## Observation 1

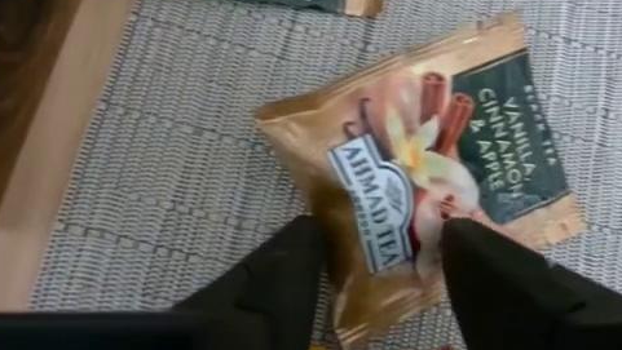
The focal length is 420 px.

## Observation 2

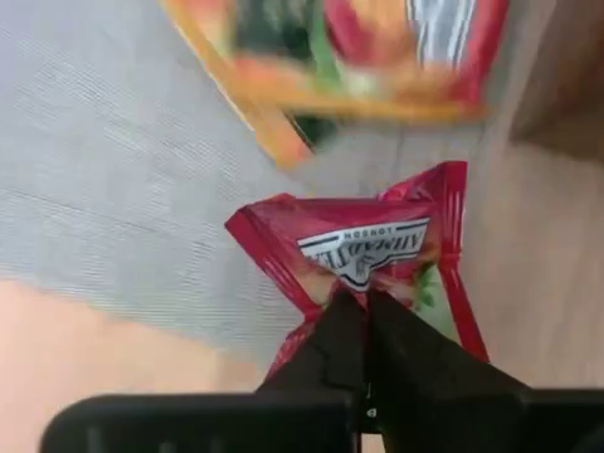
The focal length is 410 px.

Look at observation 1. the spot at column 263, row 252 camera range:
8.1 centimetres
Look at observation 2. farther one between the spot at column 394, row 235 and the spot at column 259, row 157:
The spot at column 259, row 157
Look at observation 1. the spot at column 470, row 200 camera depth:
10.3 centimetres
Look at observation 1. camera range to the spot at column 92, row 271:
9.8 centimetres
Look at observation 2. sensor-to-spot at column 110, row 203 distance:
14.1 centimetres
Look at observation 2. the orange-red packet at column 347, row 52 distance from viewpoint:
12.1 centimetres
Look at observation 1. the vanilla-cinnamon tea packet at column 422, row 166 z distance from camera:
10.2 centimetres
